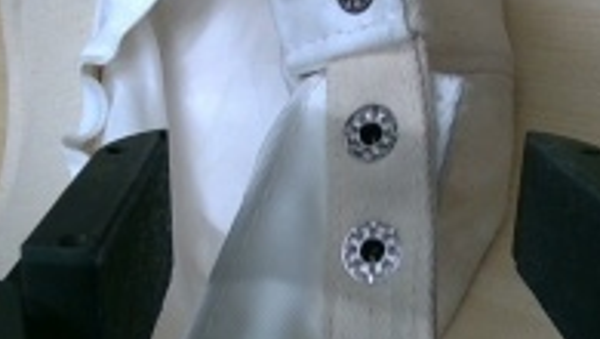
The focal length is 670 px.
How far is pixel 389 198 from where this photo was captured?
0.106m

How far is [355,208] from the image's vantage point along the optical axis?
108 mm

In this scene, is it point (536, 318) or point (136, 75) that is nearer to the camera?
point (536, 318)

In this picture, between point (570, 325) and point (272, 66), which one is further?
point (272, 66)

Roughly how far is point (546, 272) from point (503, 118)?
0.078m

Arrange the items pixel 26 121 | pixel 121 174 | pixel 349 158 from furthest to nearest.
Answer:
pixel 26 121
pixel 349 158
pixel 121 174

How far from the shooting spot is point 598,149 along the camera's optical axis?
0.098m

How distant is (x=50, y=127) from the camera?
271mm

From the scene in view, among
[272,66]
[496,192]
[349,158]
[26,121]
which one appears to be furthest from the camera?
[26,121]

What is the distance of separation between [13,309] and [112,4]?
0.187 m

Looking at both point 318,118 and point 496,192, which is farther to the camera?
point 496,192

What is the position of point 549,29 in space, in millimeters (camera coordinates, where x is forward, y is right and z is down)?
(181, 68, -38)

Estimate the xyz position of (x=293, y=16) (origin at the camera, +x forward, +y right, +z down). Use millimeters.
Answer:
(118, -1, -27)

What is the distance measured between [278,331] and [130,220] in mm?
46

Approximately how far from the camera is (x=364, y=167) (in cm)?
10.9

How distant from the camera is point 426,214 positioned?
0.340 feet

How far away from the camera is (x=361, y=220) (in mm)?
107

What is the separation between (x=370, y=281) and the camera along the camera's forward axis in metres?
0.105

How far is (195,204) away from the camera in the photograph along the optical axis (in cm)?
24.2

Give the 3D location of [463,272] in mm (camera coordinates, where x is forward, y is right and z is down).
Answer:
(178, 43, 27)

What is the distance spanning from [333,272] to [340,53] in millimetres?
36

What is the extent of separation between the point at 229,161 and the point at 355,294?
0.136 m

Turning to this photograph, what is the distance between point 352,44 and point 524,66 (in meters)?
0.091
